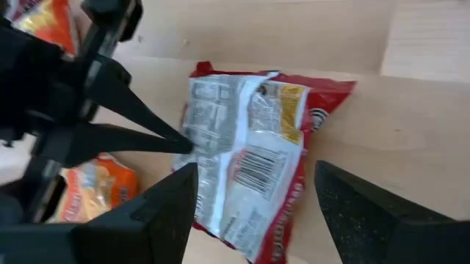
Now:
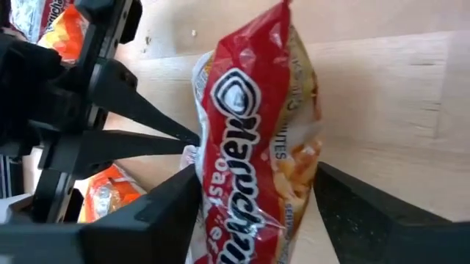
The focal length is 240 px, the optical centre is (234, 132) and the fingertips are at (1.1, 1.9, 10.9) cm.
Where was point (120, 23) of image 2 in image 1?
[122, 23]
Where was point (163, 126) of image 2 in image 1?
[153, 125]
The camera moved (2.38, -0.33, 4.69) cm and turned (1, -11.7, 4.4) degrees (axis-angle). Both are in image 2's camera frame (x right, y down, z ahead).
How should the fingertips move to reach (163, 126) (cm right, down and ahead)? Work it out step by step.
In image 1: (153, 125)
Lens distortion: small
With the camera's turn undone = (153, 125) rotated by (-1, 11.7, -4.4) degrees = (205, 134)
Shift in x = 205 − 163 = 42 px
Pixels from centre = 205 − 234 = -29 px
Depth = (focal length × move right − pixels from centre × move ahead) / shift = (240 × 2.38 − (-29) × 4.69) / 42 = (571.2 − (-136.01)) / 42 = 707.21 / 42 = 16.8 cm
Right of the camera = (x − centre x) × depth / focal length = (163 − 234) × 16.8 / 240 = -5.0 cm
Down from the camera = (y − centre y) × depth / focal length = (126 − 132) × 16.8 / 240 = -0.4 cm
From the fingertips = (right, down, depth) − fingertips = (-5.0, -0.4, 16.8) − (1.1, 1.9, 10.9) = (-6.1, -2.3, 5.9) cm
Between the fingers? no
